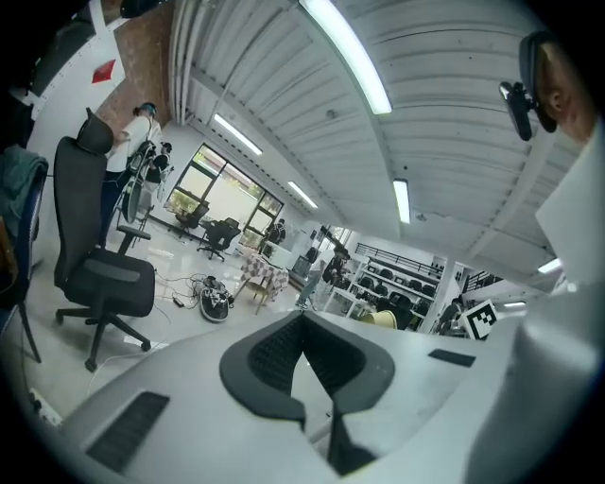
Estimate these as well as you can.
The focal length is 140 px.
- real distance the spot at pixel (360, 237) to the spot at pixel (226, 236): 6.11 m
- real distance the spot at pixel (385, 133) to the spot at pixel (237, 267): 3.96 m
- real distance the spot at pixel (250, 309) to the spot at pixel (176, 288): 1.02 m
